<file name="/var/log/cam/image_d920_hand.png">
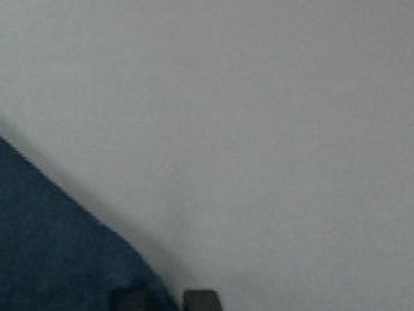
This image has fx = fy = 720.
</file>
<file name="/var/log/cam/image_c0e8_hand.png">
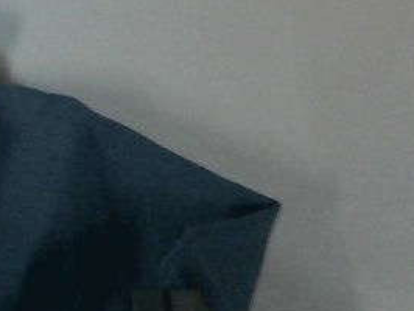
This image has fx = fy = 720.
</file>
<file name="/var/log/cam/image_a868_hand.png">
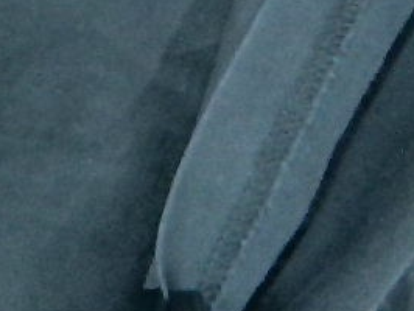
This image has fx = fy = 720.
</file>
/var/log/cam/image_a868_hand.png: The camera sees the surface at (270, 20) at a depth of 154 mm.
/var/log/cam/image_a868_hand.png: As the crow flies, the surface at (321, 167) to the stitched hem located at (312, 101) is 15 mm.
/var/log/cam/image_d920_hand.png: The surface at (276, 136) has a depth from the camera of 191 mm.
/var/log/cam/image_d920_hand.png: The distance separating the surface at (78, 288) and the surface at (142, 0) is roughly 76 mm.
